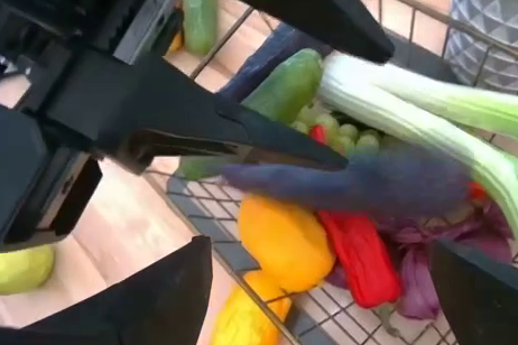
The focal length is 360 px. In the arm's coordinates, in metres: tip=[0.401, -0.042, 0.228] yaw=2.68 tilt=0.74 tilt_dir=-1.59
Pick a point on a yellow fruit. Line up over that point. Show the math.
Yellow fruit: at (285, 242)
Going straight down, the gripper lands at: (385, 276)
Offset right in the picture ≈ -0.059 m
Offset up in the picture ≈ 0.021 m
Picture right, in the arm's axes = (cos(yaw), sin(yaw)) = (cos(2.68), sin(2.68)) = (-0.895, 0.445)
Picture up, in the arm's axes = (-sin(yaw), cos(yaw)) = (-0.445, -0.895)
Move = offset right * picture right + offset up * picture up = -0.059 * (-0.895, 0.445) + 0.021 * (-0.445, -0.895) = (0.043, -0.045) m
Goal = tip + move = (0.401, -0.042) + (0.043, -0.045) = (0.444, -0.087) m
Distance to move = sqrt(0.043^2 + (-0.045)^2) = 0.062 m
Lined up before the move (within 0.02 m)? 0.062 >= 0.02, so no
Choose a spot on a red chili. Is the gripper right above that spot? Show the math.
Red chili: at (362, 259)
Going straight down, the gripper lands at: (385, 276)
Offset right in the picture ≈ -0.013 m
Offset up in the picture ≈ 0.010 m
Picture right, in the arm's axes = (cos(yaw), sin(yaw)) = (cos(2.68), sin(2.68)) = (-0.895, 0.445)
Picture up, in the arm's axes = (-sin(yaw), cos(yaw)) = (-0.445, -0.895)
Move = offset right * picture right + offset up * picture up = -0.013 * (-0.895, 0.445) + 0.010 * (-0.445, -0.895) = (0.007, -0.015) m
Goal = tip + move = (0.401, -0.042) + (0.007, -0.015) = (0.408, -0.057) m
Distance to move = sqrt(0.007^2 + (-0.015)^2) = 0.017 m
Lined up (within 0.02 m)? 0.017 < 0.02, so yes
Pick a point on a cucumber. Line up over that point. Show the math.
Cucumber: at (285, 85)
Going straight down, the gripper lands at: (385, 276)
Offset right in the picture ≈ -0.054 m
Offset up in the picture ≈ 0.126 m
Picture right, in the arm's axes = (cos(yaw), sin(yaw)) = (cos(2.68), sin(2.68)) = (-0.895, 0.445)
Picture up, in the arm's axes = (-sin(yaw), cos(yaw)) = (-0.445, -0.895)
Move = offset right * picture right + offset up * picture up = -0.054 * (-0.895, 0.445) + 0.126 * (-0.445, -0.895) = (-0.008, -0.137) m
Goal = tip + move = (0.401, -0.042) + (-0.008, -0.137) = (0.393, -0.179) m
Distance to move = sqrt((-0.008)^2 + (-0.137)^2) = 0.137 m
Lined up before the move (within 0.02 m)? 0.137 >= 0.02, so no
